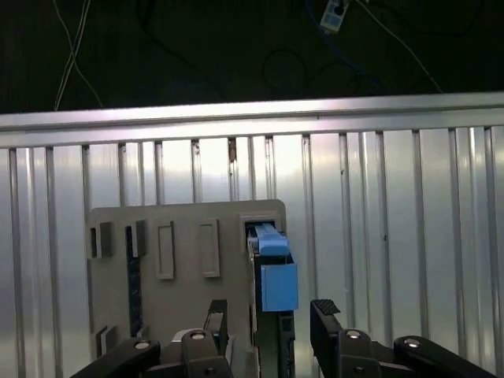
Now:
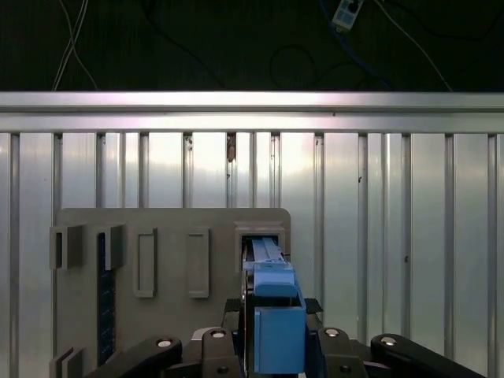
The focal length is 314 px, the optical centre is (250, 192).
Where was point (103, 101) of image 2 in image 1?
[122, 116]
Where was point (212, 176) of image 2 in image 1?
[217, 175]
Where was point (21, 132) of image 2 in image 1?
[54, 146]
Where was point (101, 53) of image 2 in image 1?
[102, 65]
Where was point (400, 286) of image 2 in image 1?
[380, 260]
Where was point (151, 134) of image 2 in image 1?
[164, 142]
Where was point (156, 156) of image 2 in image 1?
[169, 160]
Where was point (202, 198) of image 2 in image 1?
[210, 194]
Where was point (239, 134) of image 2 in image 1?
[238, 138]
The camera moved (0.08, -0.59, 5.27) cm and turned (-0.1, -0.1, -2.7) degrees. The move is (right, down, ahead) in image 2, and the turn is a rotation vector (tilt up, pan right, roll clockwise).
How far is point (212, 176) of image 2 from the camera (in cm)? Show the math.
Match in image 1: (217, 175)
Lens distortion: small
Without the rotation = (217, 175) rotated by (0.1, 0.1, 2.7) degrees = (218, 173)
Shift in x = 218 - 212 = 6 px, too small to triangulate
Depth by eye ≈ 28.4 cm
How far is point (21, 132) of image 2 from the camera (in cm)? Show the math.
Match in image 1: (54, 146)
Lens distortion: small
Without the rotation = (54, 146) rotated by (0.1, 0.1, 2.7) degrees = (57, 136)
Shift in x = 57 - 21 = 36 px
Pixels from centre = 57 - 250 = -193 px
Depth = (focal length × move right - pixels from centre × move ahead) / shift = (314 × 0.08 - (-193) × 5.27) / 36 = (25.12 - (-1017.11)) / 36 = 1042.23 / 36 = 29.0 cm
